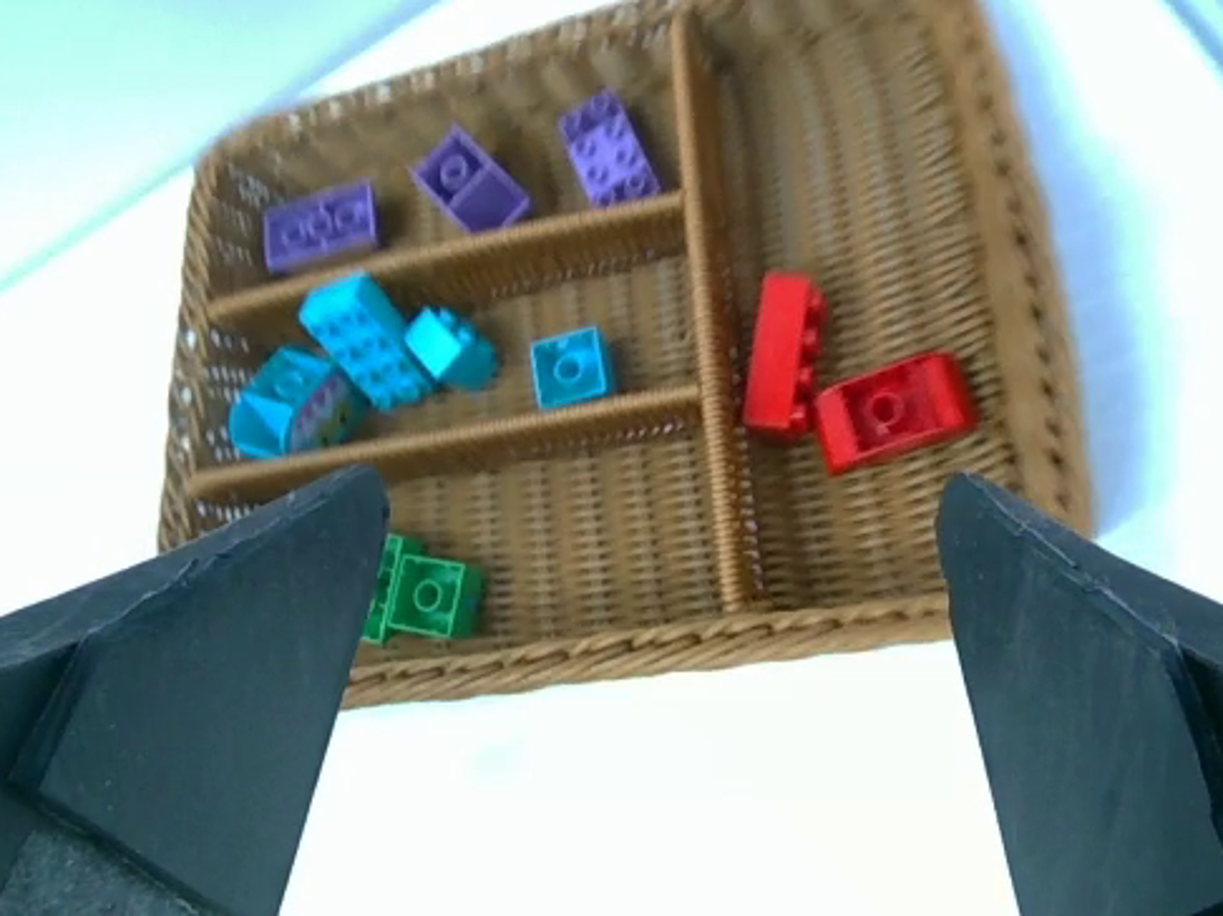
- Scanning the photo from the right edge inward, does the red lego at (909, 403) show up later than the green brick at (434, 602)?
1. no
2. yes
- 1.
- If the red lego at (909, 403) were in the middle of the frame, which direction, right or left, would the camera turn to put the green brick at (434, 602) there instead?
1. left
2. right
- 1.
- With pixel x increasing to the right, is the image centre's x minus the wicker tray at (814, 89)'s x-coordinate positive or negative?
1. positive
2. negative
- 2.
